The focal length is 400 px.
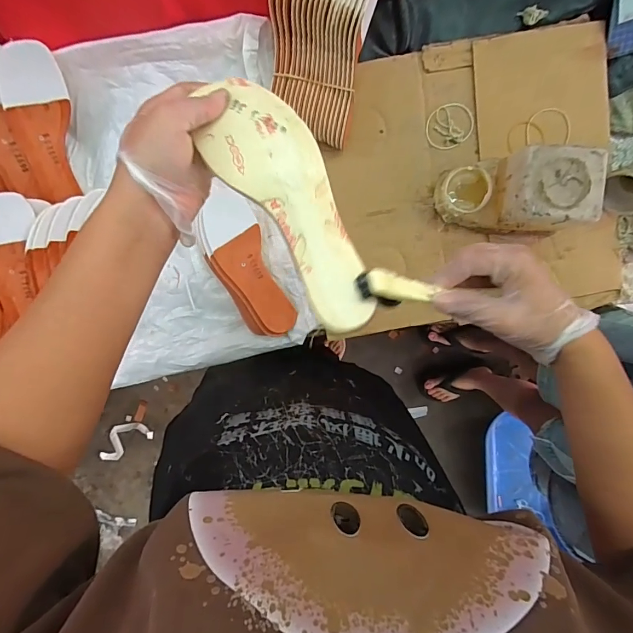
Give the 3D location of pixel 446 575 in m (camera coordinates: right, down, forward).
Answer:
(0.064, 0.128, 0.200)

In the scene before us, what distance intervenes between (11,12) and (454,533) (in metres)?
0.73

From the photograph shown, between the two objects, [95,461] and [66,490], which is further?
[95,461]

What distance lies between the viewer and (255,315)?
2.127 feet

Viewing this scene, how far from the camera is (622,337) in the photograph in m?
0.59

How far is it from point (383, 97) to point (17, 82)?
520 mm

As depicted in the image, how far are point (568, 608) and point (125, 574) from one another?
0.22 m

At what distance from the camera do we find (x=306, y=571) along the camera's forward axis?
19.7 centimetres

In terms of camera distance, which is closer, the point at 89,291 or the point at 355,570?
the point at 355,570

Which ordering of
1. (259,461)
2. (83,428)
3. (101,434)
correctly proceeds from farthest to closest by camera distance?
1. (101,434)
2. (259,461)
3. (83,428)

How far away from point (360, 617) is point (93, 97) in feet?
2.35

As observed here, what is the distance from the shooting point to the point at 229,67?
2.012 ft

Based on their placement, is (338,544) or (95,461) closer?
(338,544)

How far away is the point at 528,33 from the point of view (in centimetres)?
63.3

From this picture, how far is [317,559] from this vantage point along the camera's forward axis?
7.96 inches

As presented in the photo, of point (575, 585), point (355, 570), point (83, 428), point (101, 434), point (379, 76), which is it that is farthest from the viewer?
point (101, 434)

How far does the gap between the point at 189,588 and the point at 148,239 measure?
0.22 metres

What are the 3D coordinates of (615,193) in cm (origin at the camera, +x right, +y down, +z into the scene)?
(49.6, -20.5, 67.2)

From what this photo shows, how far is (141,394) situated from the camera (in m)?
1.42

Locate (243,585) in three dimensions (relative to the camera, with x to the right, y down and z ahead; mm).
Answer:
(-34, 124, 187)

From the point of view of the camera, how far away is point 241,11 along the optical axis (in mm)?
584

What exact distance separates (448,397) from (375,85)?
3.495ft

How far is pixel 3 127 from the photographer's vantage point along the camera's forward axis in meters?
0.57
